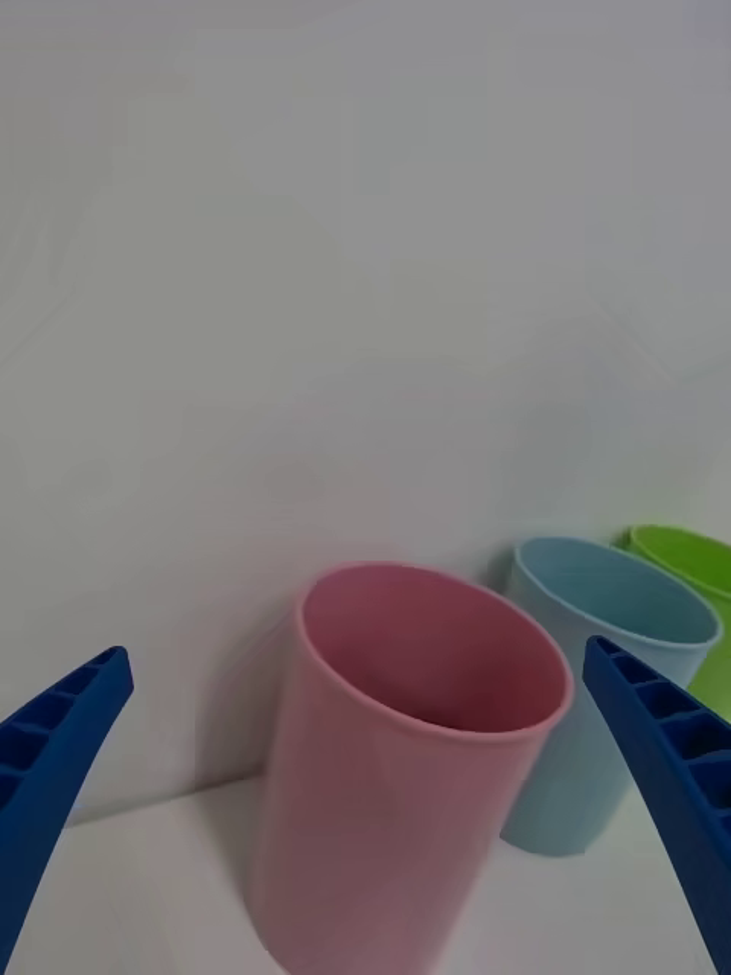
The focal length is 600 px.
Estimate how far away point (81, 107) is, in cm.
26.6
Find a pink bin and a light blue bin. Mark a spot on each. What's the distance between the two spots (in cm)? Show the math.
Pink bin: pixel (402, 733), depth ≈ 28.4 cm
Light blue bin: pixel (579, 777), depth ≈ 46.0 cm
Offset in the image plane ≈ 18.3 cm
Depth offset = 46.0 − 28.4 = 17.6 cm
Distance = √(offset in the image plane² + depth offset²) = √(18.3² + 17.6²) = 25.4 cm
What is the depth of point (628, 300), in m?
0.479
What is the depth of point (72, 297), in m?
0.294
